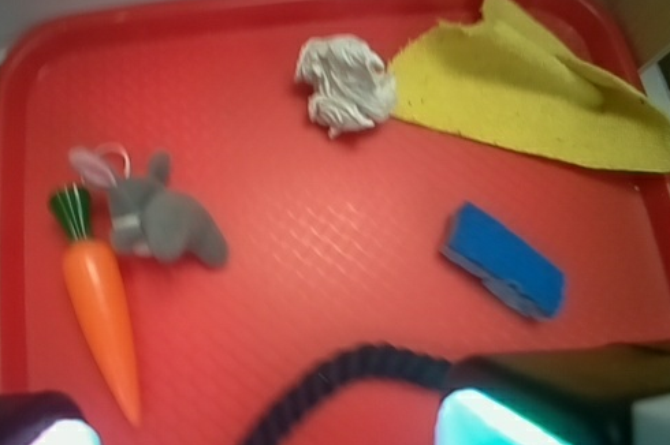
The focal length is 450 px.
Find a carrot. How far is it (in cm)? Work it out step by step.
Position in the image: (92, 272)
Opposite edges: (69, 185), (128, 418)
Size in the image = √((128 − 69)² + (418 − 185)²) = 240 px
Physical size ≈ 12.2 cm
Depth = focal length × physical size / size in the image = 450 × 12.2 / 240 = 22.9 cm
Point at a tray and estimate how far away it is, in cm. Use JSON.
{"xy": [331, 224], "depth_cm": 25.4}
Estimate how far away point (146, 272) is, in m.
0.248
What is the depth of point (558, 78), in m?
0.267
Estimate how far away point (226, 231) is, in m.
0.253
